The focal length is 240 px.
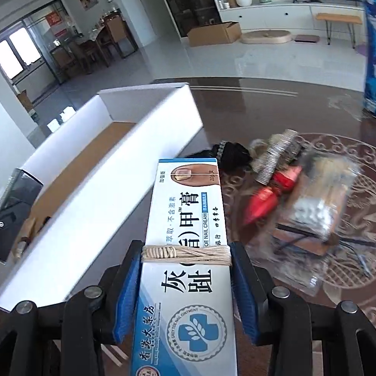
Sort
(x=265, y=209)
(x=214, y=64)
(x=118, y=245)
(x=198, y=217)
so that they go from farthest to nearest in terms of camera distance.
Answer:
(x=214, y=64), (x=118, y=245), (x=265, y=209), (x=198, y=217)

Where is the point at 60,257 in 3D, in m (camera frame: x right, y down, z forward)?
(-0.186, 0.102, 0.298)

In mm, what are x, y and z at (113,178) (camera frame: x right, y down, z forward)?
(-112, -14, 341)

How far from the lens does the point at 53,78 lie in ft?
15.18

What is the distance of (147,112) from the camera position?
52.1 centimetres

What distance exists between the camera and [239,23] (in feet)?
7.75

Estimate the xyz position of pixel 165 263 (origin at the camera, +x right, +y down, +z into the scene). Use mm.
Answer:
(-10, 35, 106)

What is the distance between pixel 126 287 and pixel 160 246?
3.2cm

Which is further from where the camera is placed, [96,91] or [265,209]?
[96,91]

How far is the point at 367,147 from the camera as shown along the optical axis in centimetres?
30.8

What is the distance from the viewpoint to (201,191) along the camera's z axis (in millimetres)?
134

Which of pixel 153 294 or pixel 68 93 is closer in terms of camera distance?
pixel 153 294

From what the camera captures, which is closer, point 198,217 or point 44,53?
point 198,217

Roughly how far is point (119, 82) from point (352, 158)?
3018 millimetres

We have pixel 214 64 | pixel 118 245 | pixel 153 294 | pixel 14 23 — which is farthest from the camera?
pixel 14 23

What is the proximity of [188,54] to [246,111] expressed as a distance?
2.63 metres

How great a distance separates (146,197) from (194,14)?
11.211 feet

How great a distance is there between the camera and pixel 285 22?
2046 millimetres

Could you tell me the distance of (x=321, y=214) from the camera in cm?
22.7

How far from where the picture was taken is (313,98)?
1.427ft

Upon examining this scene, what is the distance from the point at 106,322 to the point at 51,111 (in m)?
3.98

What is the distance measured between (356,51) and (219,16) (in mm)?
1874

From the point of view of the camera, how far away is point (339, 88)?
0.43 meters
